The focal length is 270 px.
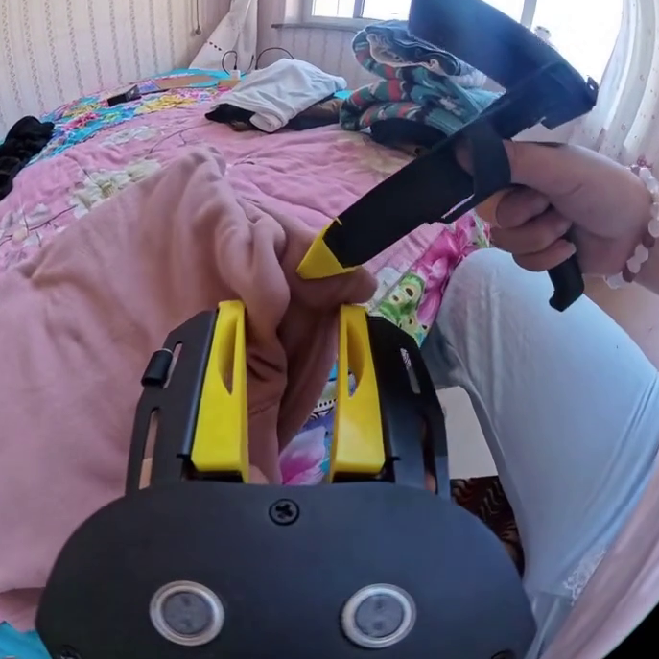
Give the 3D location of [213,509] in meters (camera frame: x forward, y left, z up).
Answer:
(0.047, 0.023, -0.039)

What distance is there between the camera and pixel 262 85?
468 millimetres

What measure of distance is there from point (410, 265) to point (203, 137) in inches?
19.35

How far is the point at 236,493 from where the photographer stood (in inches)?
1.99

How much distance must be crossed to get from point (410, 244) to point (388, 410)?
1.007ft

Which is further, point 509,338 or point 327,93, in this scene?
point 327,93

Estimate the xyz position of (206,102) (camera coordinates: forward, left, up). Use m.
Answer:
(0.615, 0.382, 0.734)

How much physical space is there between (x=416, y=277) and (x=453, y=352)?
0.12 meters

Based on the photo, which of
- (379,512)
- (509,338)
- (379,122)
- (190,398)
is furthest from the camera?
(379,122)

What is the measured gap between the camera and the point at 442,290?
38.4cm

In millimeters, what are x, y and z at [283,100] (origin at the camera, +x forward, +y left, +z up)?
(465, 90, 515)

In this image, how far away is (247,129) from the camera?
0.47 m

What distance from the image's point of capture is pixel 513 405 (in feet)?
0.82

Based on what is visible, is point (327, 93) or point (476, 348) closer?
point (476, 348)

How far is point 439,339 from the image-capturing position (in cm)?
39.7

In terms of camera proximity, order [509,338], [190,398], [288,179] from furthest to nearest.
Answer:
1. [288,179]
2. [509,338]
3. [190,398]

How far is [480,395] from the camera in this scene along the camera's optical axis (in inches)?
12.07

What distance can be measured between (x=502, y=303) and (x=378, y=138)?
1.511 ft

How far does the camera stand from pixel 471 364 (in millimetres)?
329

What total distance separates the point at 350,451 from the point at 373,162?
51.2 cm

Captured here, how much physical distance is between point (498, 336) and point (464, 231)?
224mm

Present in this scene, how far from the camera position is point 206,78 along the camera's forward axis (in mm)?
872
